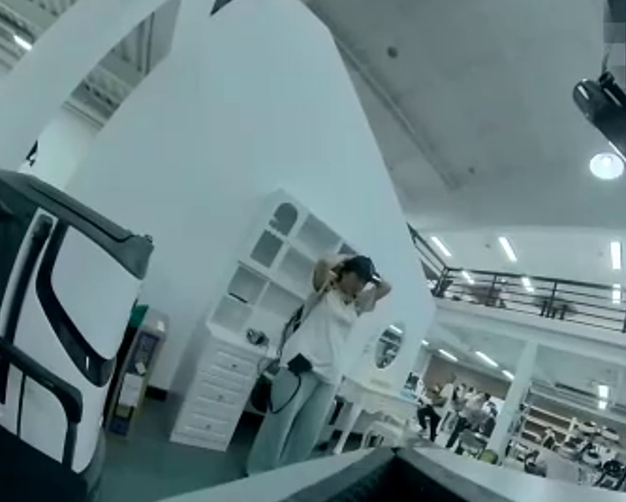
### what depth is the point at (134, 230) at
Approximately 196 cm.

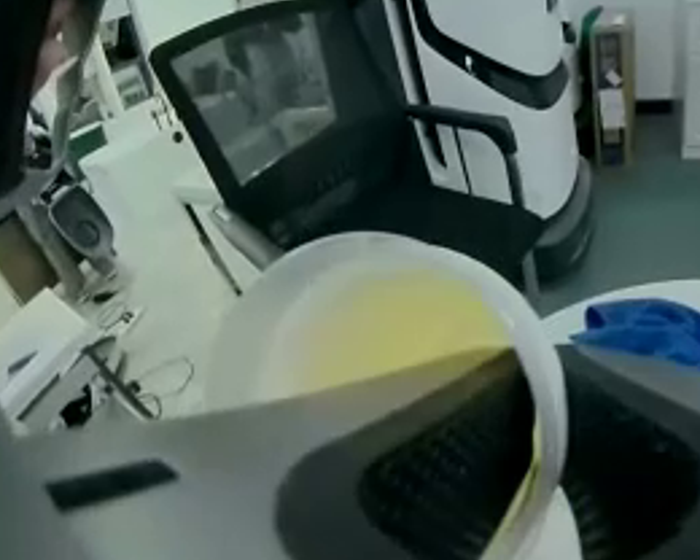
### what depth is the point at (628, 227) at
Approximately 120 cm.

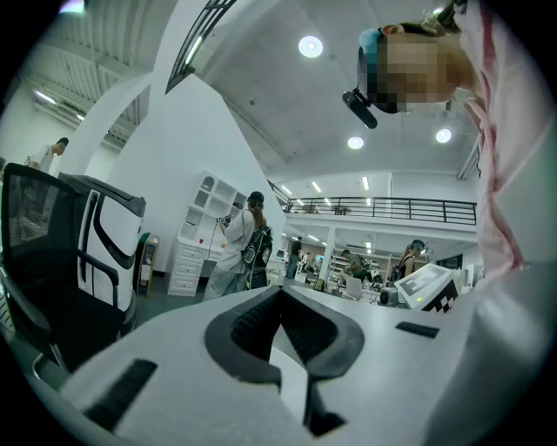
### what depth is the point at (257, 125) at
Approximately 542 cm.

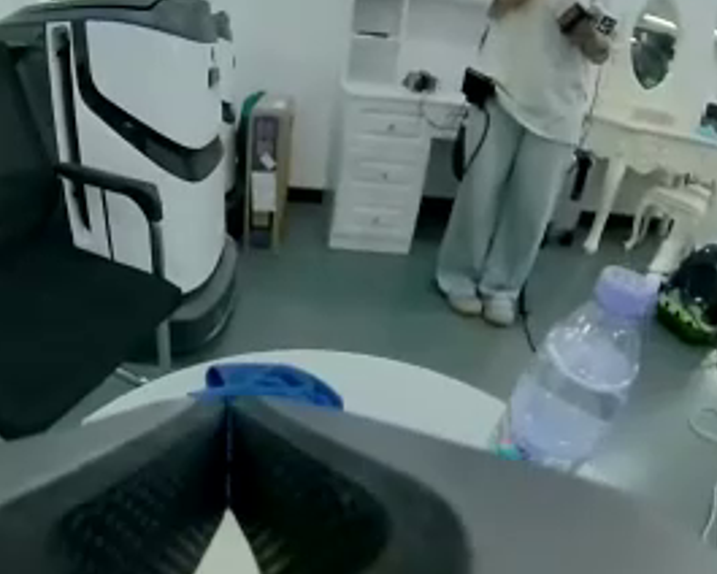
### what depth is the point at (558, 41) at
Approximately 115 cm.

